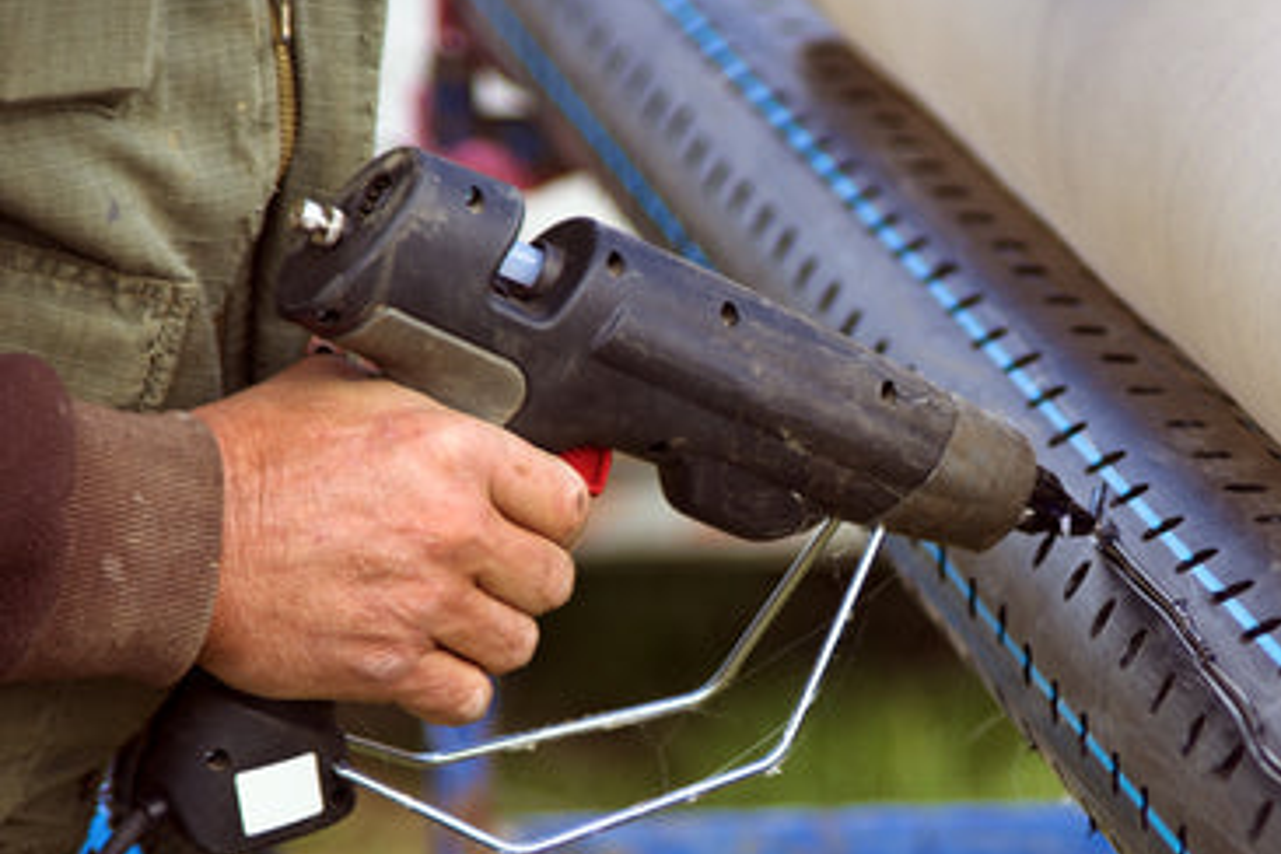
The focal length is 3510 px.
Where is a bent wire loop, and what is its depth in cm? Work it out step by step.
Pixel: (638, 719)
Opposite edges: (421, 817), (883, 537)
Span in pixels = √((883 − 421)² + (817 − 537)²) = 540 px
Real span ≈ 17.7 cm
Distance from the camera = focal length × real span / span in pixels = 3510 × 17.7 / 540 = 115.0 cm
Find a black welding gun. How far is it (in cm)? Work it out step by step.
Pixel: (586, 390)
Opposite edges: (138, 747), (929, 383)
Span in pixels = √((929 − 138)² + (747 − 383)²) = 871 px
Real span ≈ 27.8 cm
Distance from the camera = focal length × real span / span in pixels = 3510 × 27.8 / 871 = 112.0 cm
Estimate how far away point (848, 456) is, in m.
1.140
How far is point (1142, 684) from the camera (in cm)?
108.7
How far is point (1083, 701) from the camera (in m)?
1.123
